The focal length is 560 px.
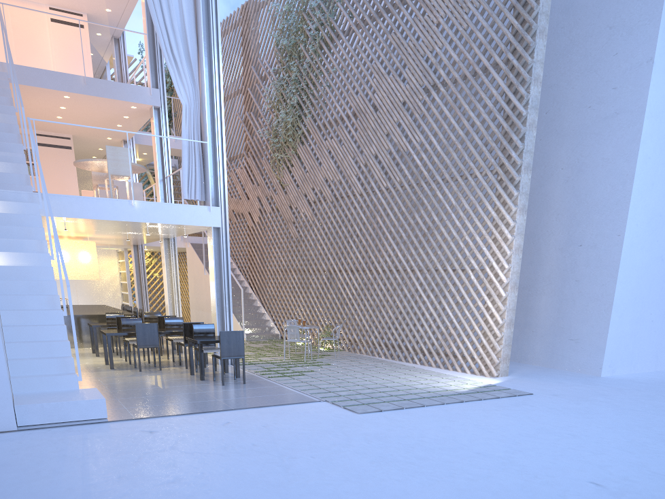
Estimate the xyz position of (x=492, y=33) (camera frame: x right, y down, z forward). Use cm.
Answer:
(126, -157, 535)

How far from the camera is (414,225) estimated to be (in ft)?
19.4

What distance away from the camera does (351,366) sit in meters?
5.44

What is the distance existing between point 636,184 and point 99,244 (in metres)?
6.82

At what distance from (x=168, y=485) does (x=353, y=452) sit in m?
0.92

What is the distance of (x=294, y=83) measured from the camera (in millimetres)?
7784

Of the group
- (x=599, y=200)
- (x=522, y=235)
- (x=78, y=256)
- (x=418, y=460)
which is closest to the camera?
(x=418, y=460)

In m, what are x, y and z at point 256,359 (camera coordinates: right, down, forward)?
(-0.79, 1.08, 5.82)

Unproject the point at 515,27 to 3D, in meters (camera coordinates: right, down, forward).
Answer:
(1.41, -1.57, 5.25)

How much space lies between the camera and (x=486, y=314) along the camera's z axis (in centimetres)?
507

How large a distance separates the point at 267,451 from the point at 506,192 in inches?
132

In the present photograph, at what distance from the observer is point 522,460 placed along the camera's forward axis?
2504 millimetres

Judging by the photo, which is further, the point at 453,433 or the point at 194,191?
the point at 194,191

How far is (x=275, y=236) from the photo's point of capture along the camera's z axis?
811 centimetres

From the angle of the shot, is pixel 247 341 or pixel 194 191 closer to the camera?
pixel 194 191

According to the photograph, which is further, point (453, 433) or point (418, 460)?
point (453, 433)

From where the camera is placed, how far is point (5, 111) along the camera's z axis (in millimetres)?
5908

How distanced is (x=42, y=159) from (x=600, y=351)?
729 cm

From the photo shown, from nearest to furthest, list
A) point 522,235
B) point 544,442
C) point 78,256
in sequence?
point 544,442 < point 522,235 < point 78,256

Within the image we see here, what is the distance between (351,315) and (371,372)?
1.66 metres

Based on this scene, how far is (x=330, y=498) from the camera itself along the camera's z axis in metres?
1.98

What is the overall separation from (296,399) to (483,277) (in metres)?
2.19

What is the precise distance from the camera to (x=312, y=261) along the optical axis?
24.2ft
